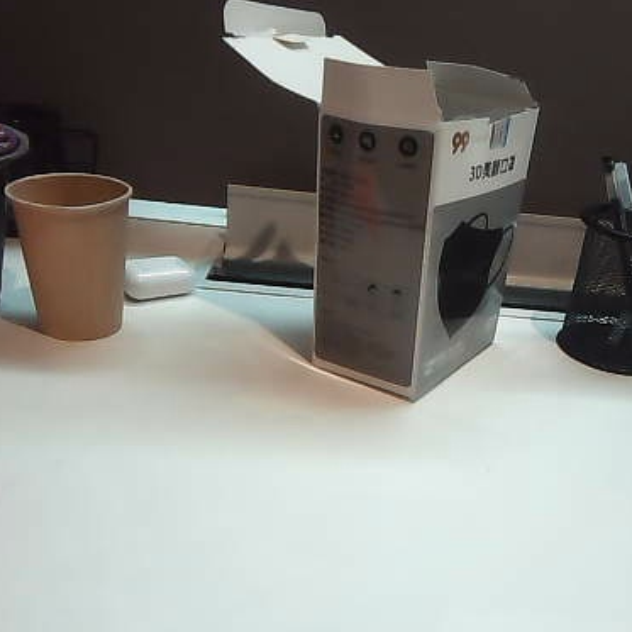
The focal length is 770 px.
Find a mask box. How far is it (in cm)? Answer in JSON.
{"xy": [422, 148], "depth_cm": 41.3}
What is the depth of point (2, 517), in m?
0.351
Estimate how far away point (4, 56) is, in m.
0.662
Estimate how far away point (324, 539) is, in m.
0.358
